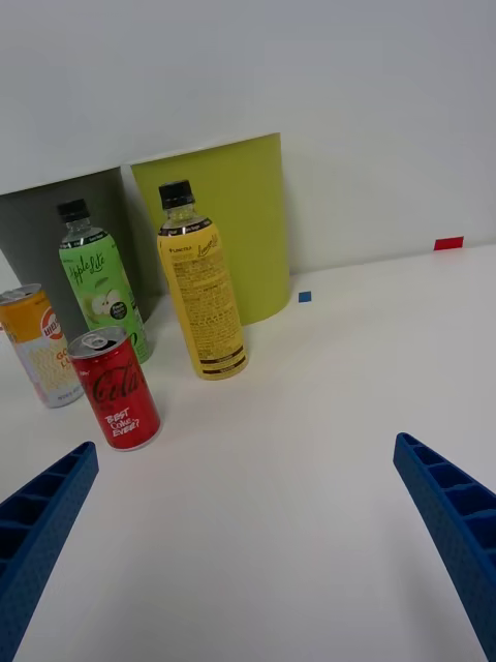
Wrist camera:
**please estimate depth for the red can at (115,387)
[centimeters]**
34.2 cm

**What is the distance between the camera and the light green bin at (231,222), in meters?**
0.487 m

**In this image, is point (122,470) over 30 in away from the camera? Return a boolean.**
false

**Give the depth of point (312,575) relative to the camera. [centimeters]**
24.1 cm

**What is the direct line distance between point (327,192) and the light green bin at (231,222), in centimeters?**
22.5 cm

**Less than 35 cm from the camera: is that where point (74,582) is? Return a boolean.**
true

